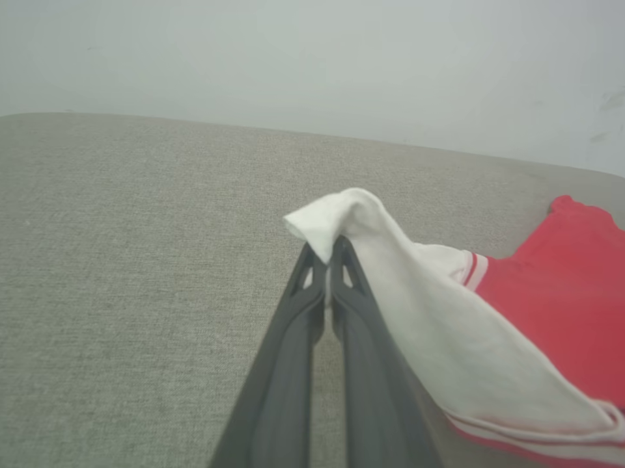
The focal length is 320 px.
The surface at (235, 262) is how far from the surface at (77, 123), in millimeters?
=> ~317 mm.
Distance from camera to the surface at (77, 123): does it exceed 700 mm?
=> No.
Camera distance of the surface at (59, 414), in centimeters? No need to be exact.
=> ~15 cm.
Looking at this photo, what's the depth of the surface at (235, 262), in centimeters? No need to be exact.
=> ~23 cm.
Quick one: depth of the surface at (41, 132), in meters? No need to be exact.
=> ~0.36 m.
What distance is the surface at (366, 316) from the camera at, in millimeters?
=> ~72 mm.
